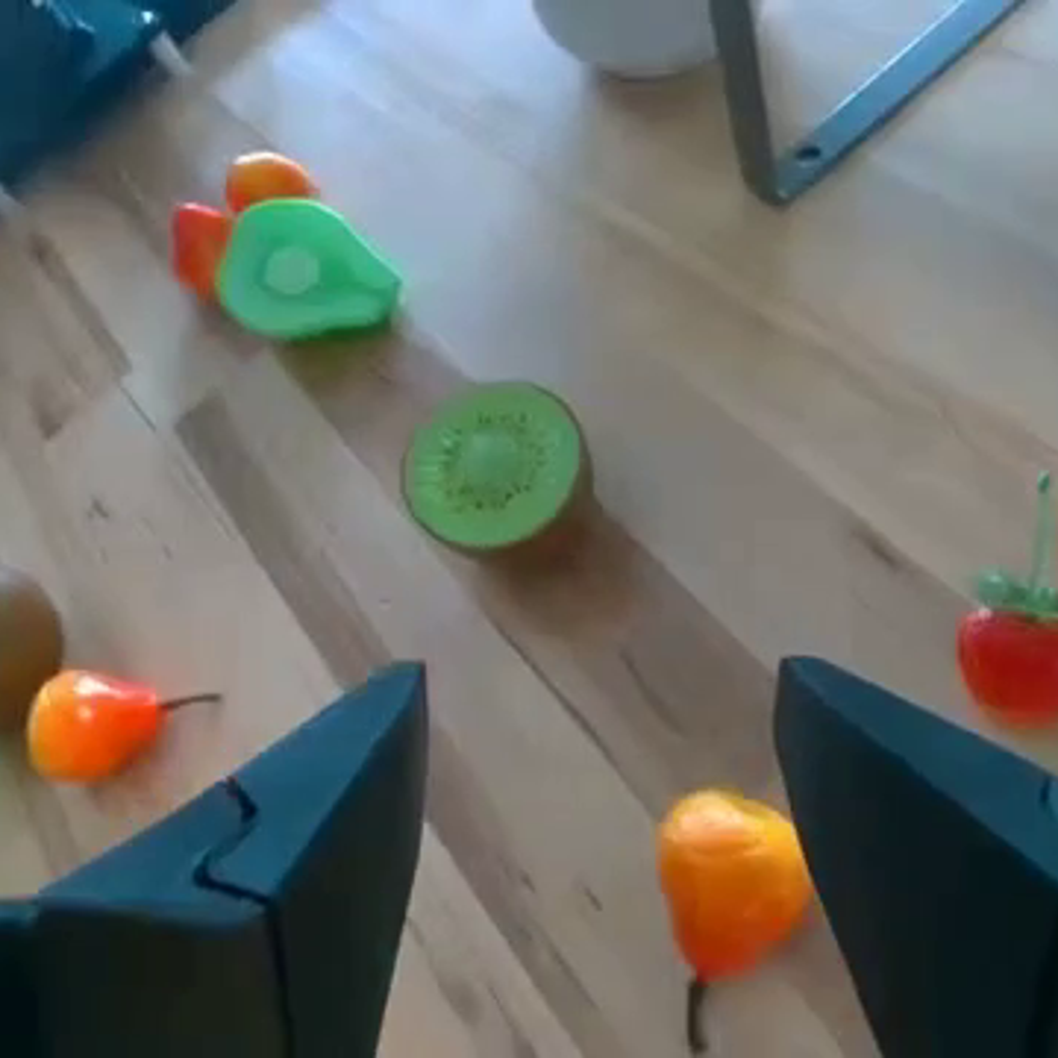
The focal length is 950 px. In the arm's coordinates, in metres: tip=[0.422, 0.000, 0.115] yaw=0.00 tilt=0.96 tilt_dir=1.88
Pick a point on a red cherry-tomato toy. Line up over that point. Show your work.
Red cherry-tomato toy: pixel (1027, 653)
Where the gripper would land: (775, 856)
Error right in the image ≈ 0.054 m
Error up in the image ≈ 0.038 m
Image right, in the arm's axes = (cos(yaw), sin(yaw)) = (cos(0.00), sin(0.00)) = (1.000, 0.000)
Image up, in the arm's axes = (-sin(yaw), cos(yaw)) = (0.000, 1.000)
Move = error right · image right + error up · image up = 0.054 · (1.000, 0.000) + 0.038 · (0.000, 1.000) = (0.054, 0.038) m
Goal = tip + move = (0.422, 0.000) + (0.054, 0.038) = (0.476, 0.038) m
Length of the move = √(0.054² + 0.038²) = 0.066 m
Lined up already (within 0.02 m)? 0.066 ≥ 0.02, so no
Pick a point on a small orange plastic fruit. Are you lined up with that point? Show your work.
Small orange plastic fruit: pixel (733, 877)
Where the gripper would land: (775, 856)
Error right in the image ≈ -0.008 m
Error up in the image ≈ -0.004 m
Image right, in the arm's axes = (cos(yaw), sin(yaw)) = (cos(0.00), sin(0.00)) = (1.000, 0.000)
Image up, in the arm's axes = (-sin(yaw), cos(yaw)) = (0.000, 1.000)
Move = error right · image right + error up · image up = -0.008 · (1.000, 0.000) + (-0.004) · (0.000, 1.000) = (-0.008, -0.004) m
Goal = tip + move = (0.422, 0.000) + (-0.008, -0.004) = (0.414, -0.004) m
Length of the move = √((-0.008)² + (-0.004)²) = 0.009 m
Lined up (within 0.02 m)? 0.009 < 0.02, so yes
